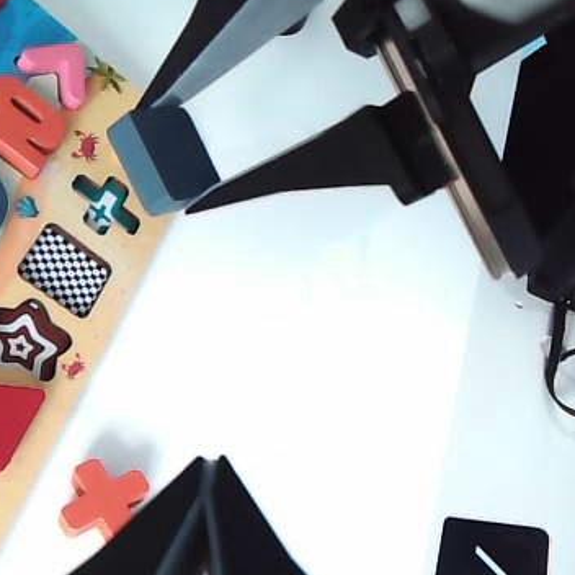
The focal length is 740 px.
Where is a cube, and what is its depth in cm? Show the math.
Location: (165, 157)
Edge pixels: (141, 110), (187, 202)
Apparent size = √((187 − 141)² + (202 − 110)²) = 103 px
True size ≈ 2.9 cm
Depth = focal length × true size ÷ apparent size = 740 × 2.9 ÷ 103 = 20.8 cm
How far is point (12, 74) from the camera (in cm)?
30.2
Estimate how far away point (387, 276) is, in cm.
37.6
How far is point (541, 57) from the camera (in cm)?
52.8
